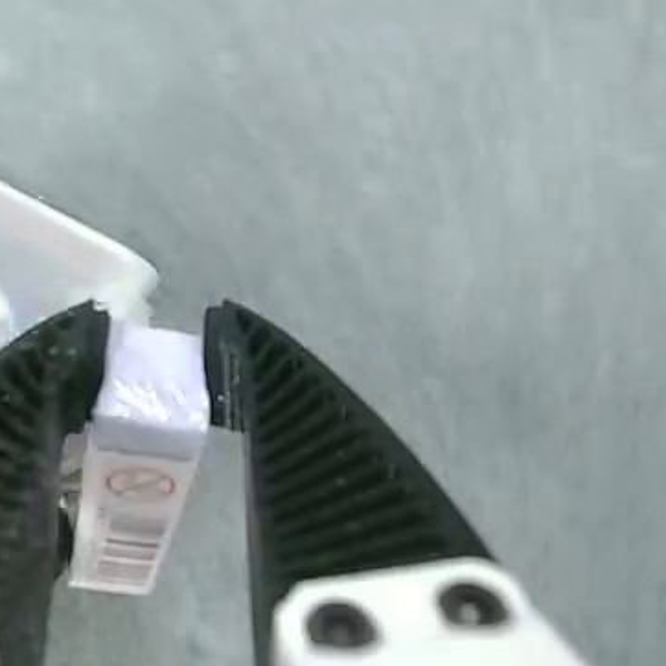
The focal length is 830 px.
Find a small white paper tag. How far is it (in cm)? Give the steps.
Location: (140, 464)
Opposite edges: (85, 447), (192, 475)
Size in the image = √((192 - 85)² + (475 - 447)²) = 111 px
True size ≈ 1.7 cm
Depth = focal length × true size / size in the image = 830 × 1.7 / 111 = 12.7 cm
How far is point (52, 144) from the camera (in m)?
0.308
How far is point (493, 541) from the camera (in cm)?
31.5
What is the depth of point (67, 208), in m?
0.306
